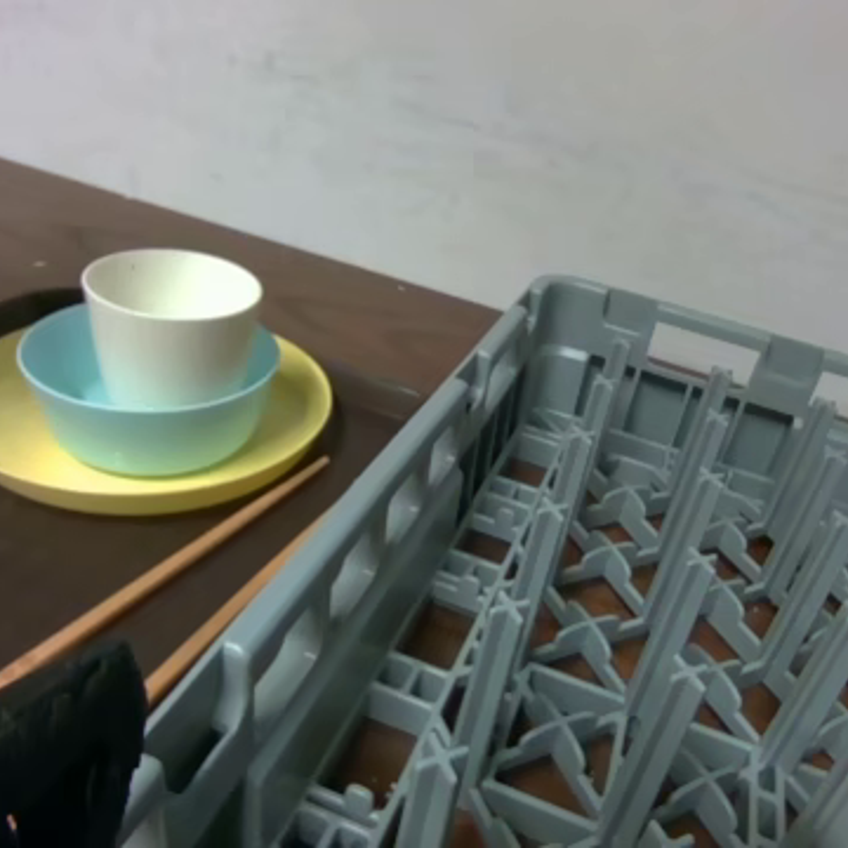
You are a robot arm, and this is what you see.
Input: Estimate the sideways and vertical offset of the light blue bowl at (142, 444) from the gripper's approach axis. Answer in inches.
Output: Move the gripper 6.5 in to the left and 3.2 in down.
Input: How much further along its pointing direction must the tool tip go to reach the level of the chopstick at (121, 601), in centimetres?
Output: 16.8 cm.
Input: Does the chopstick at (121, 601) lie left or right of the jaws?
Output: Should be left.
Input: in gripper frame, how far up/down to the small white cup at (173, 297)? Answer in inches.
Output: The TCP, moving up or down in the gripper's frame to center on the small white cup at (173, 297), needs to go 1.1 in down.
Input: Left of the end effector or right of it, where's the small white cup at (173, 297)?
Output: Should be left.
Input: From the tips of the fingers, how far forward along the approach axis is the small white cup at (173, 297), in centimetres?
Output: 28.7 cm ahead.
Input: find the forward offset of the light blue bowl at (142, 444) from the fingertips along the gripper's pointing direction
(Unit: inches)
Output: Approx. 9.3 in.
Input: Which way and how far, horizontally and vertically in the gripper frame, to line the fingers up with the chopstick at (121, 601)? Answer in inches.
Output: In the tool frame, pointing the fingers straight at the chopstick at (121, 601) calls for a shift of 5.9 in to the left and 4.6 in down.
